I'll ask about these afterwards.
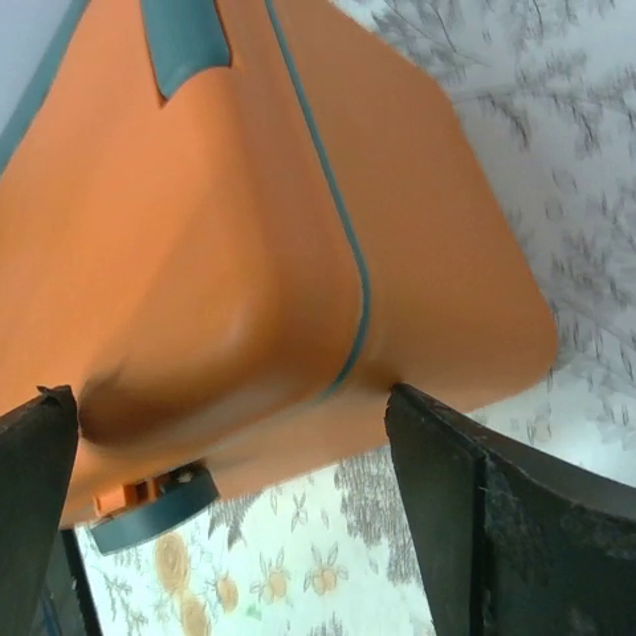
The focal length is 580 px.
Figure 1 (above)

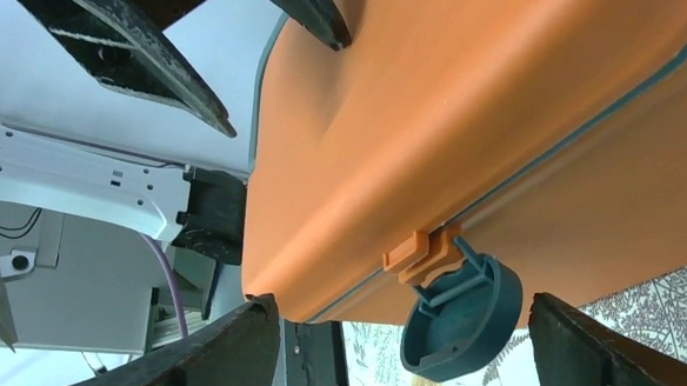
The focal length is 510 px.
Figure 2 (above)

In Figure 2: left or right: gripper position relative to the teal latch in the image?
left
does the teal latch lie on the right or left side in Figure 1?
left
